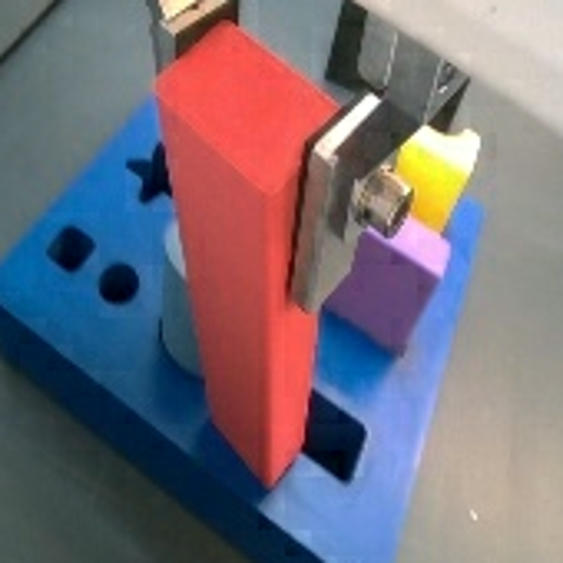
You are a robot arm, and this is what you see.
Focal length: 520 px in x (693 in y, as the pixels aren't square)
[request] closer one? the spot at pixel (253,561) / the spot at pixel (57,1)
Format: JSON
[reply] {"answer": "spot at pixel (253,561)"}
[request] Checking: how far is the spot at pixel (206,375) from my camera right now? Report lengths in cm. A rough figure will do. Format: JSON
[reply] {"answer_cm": 20}
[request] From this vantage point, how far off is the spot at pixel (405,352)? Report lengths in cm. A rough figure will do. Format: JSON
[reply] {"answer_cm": 29}
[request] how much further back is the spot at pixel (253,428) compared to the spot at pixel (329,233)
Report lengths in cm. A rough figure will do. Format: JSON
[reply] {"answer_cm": 8}
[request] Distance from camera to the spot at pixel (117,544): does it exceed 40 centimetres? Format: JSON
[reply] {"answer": false}
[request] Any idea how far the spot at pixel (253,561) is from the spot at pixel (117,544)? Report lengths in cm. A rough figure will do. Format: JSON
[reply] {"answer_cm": 7}
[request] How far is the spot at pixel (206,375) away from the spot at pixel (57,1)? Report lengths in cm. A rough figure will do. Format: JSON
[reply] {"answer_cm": 41}
